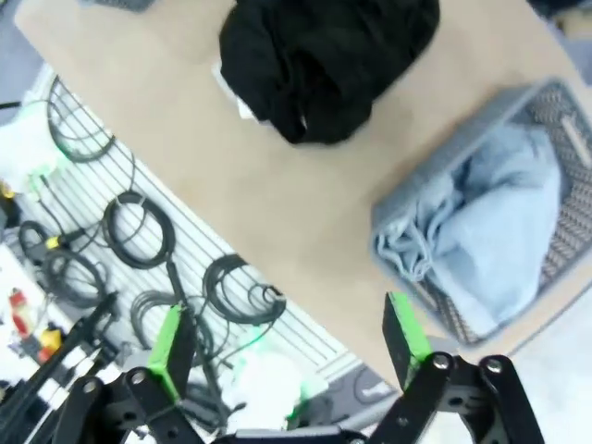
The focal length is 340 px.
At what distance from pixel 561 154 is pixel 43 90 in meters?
1.04

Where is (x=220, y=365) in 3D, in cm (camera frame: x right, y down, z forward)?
(-17.9, 31.5, 74.1)

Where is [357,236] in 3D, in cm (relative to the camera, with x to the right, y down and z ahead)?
(8.7, 0.6, 47.8)

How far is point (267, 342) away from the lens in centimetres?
74.2

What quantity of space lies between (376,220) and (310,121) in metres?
0.14

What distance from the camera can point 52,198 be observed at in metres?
0.69

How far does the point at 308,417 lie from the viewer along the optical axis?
1.79 metres

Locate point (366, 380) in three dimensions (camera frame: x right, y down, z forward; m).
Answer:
(0.382, 0.807, 1.693)

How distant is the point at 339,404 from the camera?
5.855 feet

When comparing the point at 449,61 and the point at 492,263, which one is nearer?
the point at 492,263

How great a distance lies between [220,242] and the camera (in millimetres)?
675

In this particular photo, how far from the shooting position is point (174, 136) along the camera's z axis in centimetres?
46.2

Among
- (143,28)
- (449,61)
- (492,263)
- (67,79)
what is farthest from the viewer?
(67,79)

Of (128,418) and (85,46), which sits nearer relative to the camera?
(128,418)

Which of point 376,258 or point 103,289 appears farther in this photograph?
point 103,289

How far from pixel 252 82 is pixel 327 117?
0.10 metres

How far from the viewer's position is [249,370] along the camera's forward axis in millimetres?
703

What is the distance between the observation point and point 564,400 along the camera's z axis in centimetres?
98.1

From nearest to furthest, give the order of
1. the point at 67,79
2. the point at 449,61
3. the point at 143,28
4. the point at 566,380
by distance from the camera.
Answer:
the point at 449,61, the point at 143,28, the point at 67,79, the point at 566,380

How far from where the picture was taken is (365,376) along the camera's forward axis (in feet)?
5.51

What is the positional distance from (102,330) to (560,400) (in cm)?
176.2

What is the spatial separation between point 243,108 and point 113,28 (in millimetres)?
282

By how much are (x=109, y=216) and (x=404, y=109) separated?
2.043 feet
